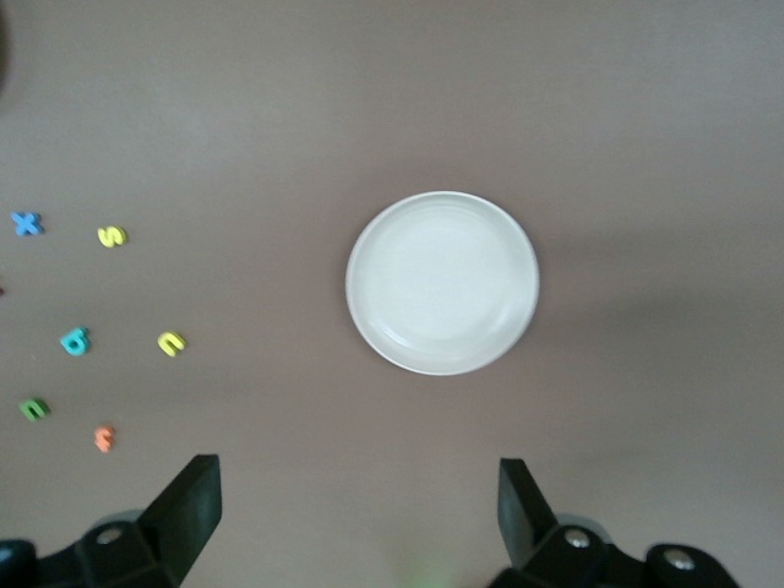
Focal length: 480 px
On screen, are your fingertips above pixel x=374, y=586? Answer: Yes.
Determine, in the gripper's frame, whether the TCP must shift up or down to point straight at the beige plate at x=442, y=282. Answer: It's up in the gripper's frame.
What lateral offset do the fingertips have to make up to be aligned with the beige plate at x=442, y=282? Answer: My estimate is 6.6 centimeters right.
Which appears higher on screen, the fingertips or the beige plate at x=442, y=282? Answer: In the picture, the beige plate at x=442, y=282 appears higher than the fingertips.
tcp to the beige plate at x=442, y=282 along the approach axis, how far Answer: Roughly 35.6 centimeters ahead of the tips.
